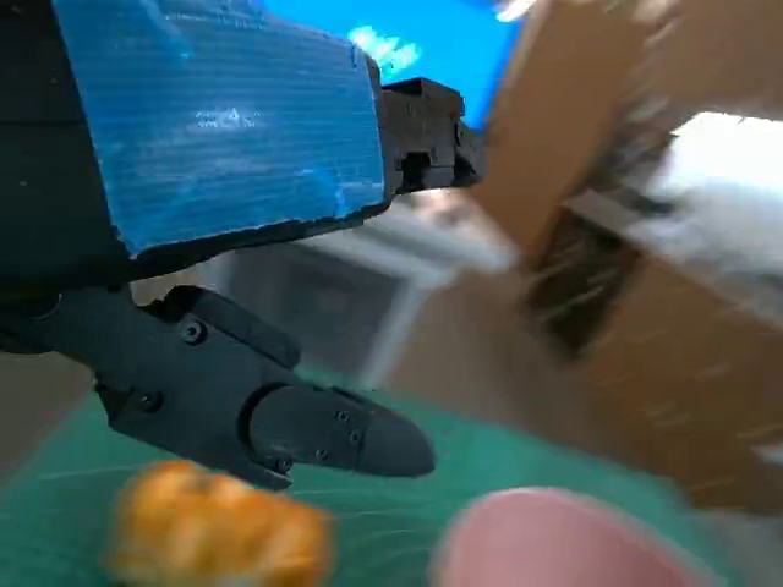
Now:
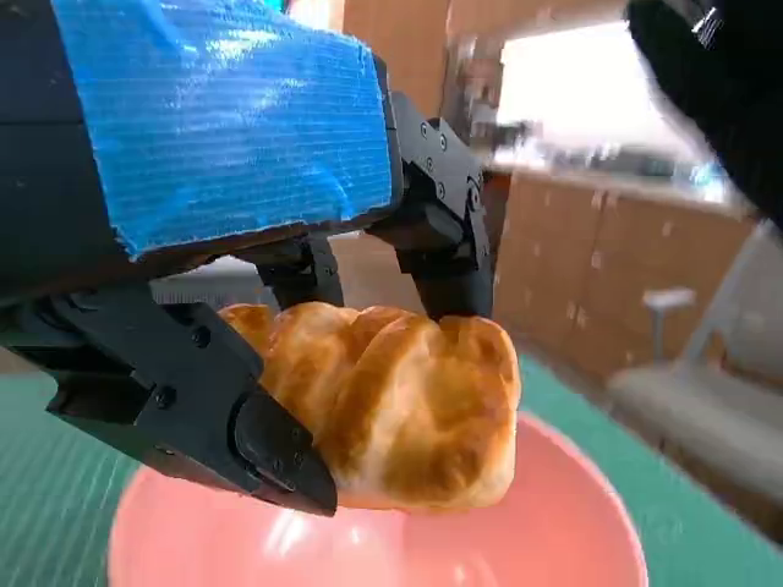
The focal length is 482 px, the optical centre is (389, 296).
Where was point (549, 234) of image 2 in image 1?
[665, 324]
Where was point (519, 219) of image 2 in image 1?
[637, 296]
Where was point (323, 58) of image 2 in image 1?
moved
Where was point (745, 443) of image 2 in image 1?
out of view
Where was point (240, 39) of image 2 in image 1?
moved
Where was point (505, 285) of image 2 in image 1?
[597, 355]
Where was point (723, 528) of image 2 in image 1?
out of view
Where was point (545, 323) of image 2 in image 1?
[626, 409]
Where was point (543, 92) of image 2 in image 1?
[711, 178]
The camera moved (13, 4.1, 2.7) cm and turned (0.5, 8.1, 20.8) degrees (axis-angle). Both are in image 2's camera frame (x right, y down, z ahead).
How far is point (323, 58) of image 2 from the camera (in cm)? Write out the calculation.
Same point in image 1: it moved, so can't triangulate
Depth by eye ≈ 7.5 cm
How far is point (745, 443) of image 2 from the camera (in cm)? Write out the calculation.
Same point in image 1: out of view, so can't triangulate
Depth by eye ≈ 92.7 cm
